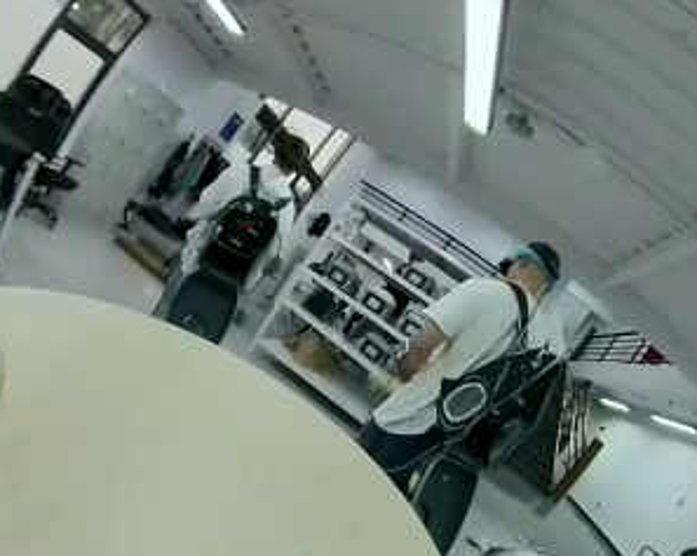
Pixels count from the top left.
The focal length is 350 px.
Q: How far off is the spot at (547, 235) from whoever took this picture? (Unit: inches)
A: 138.8
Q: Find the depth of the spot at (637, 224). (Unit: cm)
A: 241.7
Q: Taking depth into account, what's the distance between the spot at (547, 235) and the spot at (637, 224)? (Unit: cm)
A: 112.7
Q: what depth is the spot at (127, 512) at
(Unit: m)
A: 0.304
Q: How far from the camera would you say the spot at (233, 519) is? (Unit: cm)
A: 38.3
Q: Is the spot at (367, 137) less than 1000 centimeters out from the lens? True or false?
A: True.
